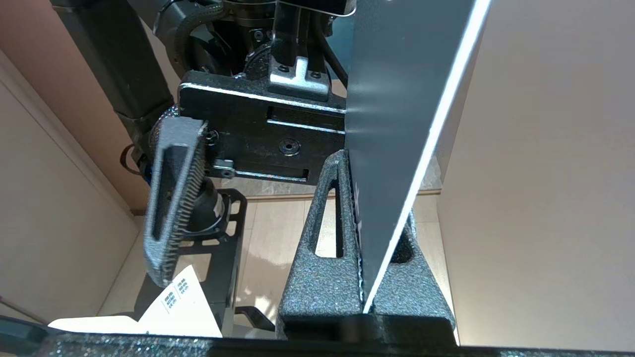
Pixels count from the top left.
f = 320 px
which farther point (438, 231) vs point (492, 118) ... point (438, 231)
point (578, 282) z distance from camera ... 0.380 metres
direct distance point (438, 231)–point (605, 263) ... 0.775 metres
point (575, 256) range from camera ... 0.386 metres
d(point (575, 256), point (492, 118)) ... 0.341 metres
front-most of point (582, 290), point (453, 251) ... point (582, 290)
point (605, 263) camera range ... 0.337 metres
